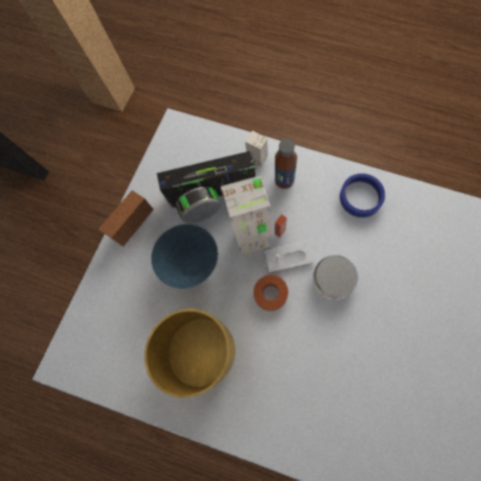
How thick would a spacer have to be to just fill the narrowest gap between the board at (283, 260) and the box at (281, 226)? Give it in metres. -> about 0.021 metres
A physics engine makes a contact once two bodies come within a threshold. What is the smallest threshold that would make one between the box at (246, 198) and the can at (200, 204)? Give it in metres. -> about 0.051 metres
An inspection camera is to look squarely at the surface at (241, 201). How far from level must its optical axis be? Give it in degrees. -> about 90°
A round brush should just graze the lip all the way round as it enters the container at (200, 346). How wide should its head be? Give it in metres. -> about 0.126 metres
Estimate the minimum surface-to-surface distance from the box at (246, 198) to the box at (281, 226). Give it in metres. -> about 0.014 metres
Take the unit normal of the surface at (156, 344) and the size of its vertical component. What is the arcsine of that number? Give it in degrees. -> about 1°
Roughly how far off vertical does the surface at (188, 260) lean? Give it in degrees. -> about 90°
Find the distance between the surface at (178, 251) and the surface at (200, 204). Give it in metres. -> about 0.111 metres
